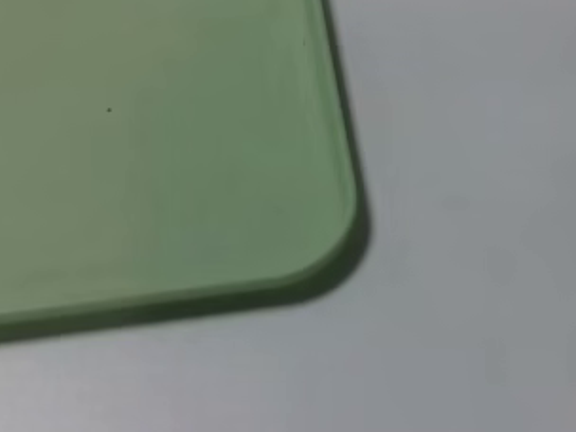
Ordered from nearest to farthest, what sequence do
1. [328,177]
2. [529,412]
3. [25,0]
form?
[529,412]
[328,177]
[25,0]

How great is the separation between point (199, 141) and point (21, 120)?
0.07 meters

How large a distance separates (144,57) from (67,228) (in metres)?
0.08

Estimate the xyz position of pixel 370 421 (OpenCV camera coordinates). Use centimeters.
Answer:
(2.6, 6.6, 36.6)

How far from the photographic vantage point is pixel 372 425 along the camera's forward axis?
36.6 cm

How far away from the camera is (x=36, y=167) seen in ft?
1.36

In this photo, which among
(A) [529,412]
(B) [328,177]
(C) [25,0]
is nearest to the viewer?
(A) [529,412]

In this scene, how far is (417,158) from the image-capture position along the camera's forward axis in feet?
1.37

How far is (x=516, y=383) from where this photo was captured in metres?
0.37

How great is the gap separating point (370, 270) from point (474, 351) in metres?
0.05

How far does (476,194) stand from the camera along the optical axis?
0.41 m

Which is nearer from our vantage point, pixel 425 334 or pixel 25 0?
pixel 425 334

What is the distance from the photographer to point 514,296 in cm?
38.7

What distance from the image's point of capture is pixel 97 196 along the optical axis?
409 mm

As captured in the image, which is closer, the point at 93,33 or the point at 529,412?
the point at 529,412

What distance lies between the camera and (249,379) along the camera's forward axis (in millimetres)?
375

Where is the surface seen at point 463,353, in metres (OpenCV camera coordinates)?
(0.058, 0.045, 0.377)

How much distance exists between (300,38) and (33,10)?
10.4cm

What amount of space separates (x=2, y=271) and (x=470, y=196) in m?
0.16

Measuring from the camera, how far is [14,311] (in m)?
0.39

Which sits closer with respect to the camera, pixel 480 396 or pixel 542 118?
pixel 480 396

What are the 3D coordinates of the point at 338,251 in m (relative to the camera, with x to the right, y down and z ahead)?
(0.017, 0.012, 0.395)

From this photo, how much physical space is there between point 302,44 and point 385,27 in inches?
1.36
